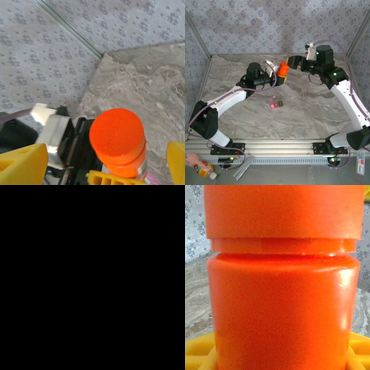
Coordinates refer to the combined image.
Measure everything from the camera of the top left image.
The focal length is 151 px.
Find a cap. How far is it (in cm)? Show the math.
Location: (116, 135)
Edge pixels: (105, 111), (130, 161)
Apparent size = √((130 − 105)² + (161 − 111)²) = 56 px
True size ≈ 5.0 cm
Depth = focal length × true size ÷ apparent size = 151 × 5.0 ÷ 56 = 13.5 cm
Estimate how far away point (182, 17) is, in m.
0.477
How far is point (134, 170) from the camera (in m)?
0.146
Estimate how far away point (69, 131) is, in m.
0.163
